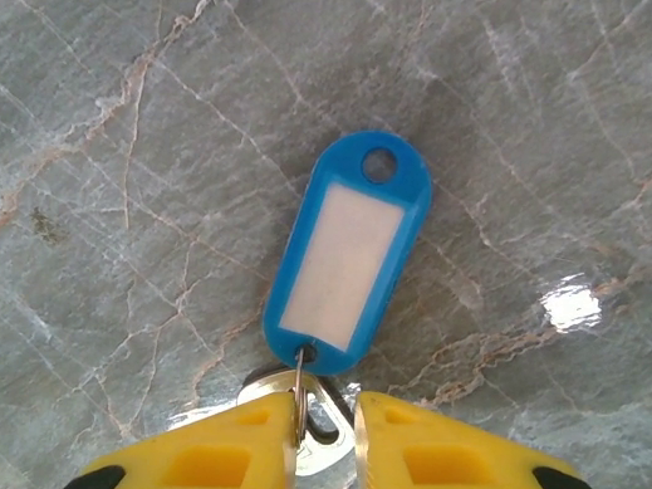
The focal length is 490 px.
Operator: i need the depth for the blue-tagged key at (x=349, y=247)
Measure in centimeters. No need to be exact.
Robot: 9 cm, roughly.
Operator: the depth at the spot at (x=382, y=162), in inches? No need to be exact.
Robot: It's about 3 in away.
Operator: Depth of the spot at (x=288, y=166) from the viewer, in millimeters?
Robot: About 92 mm from the camera.
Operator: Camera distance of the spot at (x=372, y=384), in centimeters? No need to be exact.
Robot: Approximately 10 cm.
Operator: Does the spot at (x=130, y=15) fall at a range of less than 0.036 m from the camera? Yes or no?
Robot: No
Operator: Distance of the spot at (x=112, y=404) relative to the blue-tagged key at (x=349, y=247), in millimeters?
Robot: Approximately 67 mm.
